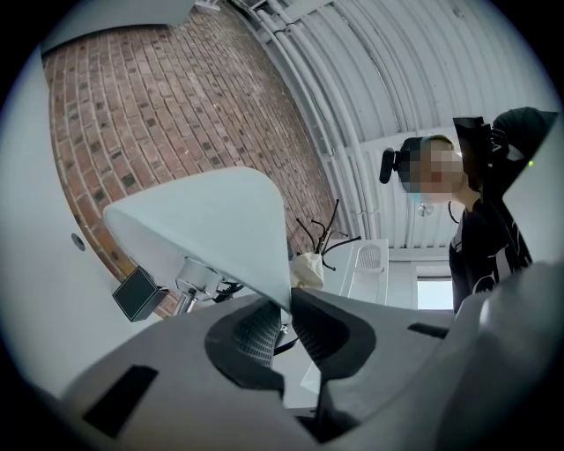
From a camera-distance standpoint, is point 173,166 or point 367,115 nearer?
point 173,166

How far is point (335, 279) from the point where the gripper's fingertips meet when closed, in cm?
97.1

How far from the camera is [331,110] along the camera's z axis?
1.20m

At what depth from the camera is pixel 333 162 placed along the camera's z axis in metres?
1.37

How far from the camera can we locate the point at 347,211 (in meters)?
1.68

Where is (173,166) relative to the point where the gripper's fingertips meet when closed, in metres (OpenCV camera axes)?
(-0.435, -0.275, 0.300)

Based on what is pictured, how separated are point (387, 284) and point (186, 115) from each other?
56.43 inches

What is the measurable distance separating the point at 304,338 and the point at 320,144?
1.71 metres

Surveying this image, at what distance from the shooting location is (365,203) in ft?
4.88

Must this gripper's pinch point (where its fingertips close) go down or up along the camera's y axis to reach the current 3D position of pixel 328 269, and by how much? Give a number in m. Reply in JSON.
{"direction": "down", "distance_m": 0.324}

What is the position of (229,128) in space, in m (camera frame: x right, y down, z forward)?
(-0.285, -0.513, 0.598)

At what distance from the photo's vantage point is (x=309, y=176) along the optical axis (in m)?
1.22

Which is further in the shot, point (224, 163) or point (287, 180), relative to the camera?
point (287, 180)

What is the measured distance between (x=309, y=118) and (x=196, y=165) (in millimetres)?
1391

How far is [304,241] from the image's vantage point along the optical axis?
3.502ft

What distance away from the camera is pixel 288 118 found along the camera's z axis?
1.03m

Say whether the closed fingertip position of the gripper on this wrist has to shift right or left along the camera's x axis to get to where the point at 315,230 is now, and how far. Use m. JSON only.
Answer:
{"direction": "right", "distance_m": 0.305}

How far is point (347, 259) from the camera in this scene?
101.5cm

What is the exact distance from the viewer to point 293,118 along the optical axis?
3.557 feet

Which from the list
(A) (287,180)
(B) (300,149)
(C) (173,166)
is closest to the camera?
(C) (173,166)

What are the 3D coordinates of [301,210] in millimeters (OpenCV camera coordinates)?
(154, -110, 1066)

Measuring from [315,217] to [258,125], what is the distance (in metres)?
0.90

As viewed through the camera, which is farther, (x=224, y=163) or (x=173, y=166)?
(x=224, y=163)

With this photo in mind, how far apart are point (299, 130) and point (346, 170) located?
664mm

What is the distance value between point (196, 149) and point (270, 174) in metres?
0.45

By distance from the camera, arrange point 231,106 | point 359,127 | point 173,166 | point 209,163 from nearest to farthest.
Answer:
1. point 173,166
2. point 209,163
3. point 231,106
4. point 359,127

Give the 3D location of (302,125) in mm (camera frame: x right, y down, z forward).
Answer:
(210, -1037, 1213)
